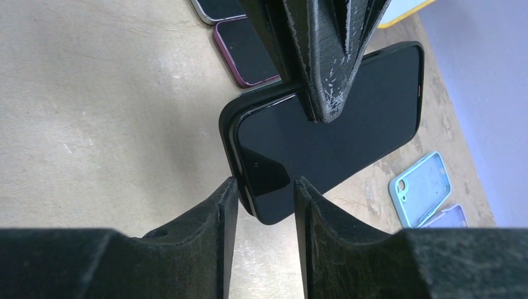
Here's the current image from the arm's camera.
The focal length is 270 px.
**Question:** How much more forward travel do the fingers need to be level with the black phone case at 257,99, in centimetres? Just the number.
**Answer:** 2.1

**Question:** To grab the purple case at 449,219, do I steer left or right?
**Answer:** right

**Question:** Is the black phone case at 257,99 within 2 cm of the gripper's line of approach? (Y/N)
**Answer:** N.

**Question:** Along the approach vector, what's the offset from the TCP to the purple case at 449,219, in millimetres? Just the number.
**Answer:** 106

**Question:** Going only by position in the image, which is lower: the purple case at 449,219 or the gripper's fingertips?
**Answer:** The purple case at 449,219.

